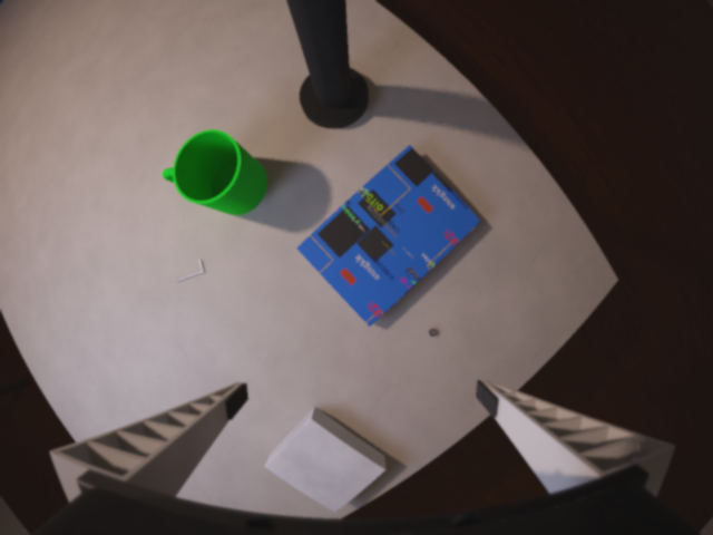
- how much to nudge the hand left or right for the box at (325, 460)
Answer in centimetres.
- Best guess: 4cm left.
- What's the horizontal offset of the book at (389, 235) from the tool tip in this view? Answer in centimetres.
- Approximately 3cm right.
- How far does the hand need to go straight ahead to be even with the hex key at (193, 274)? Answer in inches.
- Around 11in to go.
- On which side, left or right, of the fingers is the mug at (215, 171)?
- Left, judging by the image.
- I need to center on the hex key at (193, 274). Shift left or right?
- For the hex key at (193, 274), it's left.
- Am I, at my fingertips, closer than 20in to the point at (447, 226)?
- yes
